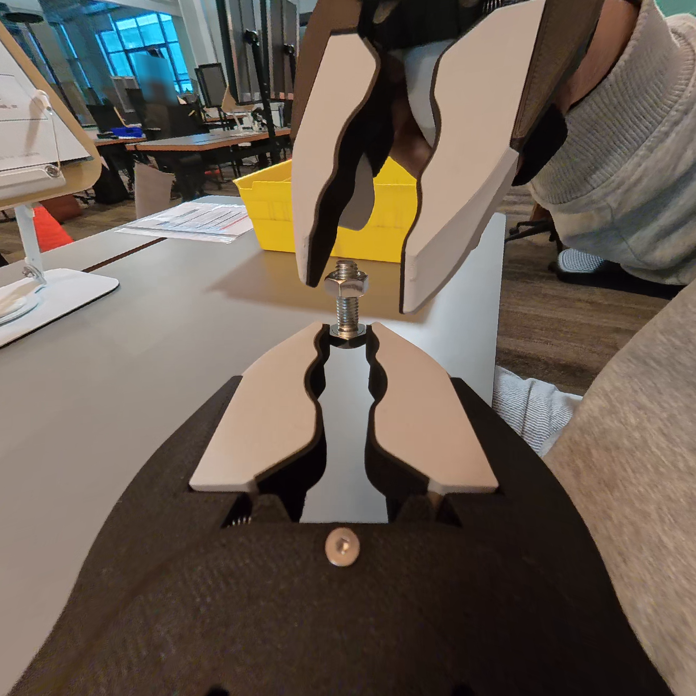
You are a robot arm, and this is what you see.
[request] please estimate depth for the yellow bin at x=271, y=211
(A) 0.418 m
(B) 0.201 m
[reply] (A) 0.418 m
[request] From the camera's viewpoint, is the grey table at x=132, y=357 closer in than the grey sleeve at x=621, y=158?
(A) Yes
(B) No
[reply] (B) No
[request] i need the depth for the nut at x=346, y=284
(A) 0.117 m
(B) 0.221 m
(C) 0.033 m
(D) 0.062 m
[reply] (A) 0.117 m
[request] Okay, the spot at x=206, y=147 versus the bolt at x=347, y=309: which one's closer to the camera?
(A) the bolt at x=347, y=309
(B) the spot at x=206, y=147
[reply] (A) the bolt at x=347, y=309
